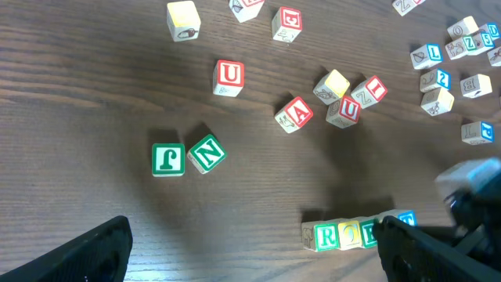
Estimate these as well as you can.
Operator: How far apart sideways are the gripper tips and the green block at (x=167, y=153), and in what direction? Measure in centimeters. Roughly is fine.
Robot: My estimate is 8 centimeters left.
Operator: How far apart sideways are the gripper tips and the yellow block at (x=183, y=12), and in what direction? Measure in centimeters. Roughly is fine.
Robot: My estimate is 8 centimeters left.
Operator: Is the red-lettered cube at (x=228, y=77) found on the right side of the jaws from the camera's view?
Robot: nope
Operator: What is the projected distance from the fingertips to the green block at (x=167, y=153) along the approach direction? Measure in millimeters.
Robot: 147 millimeters or so.
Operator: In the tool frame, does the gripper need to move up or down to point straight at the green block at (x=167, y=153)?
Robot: Shift down.
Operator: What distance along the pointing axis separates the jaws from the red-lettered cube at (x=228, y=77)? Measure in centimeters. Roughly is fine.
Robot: Close to 22 centimeters.
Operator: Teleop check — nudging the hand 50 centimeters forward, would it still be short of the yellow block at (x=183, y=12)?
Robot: nope
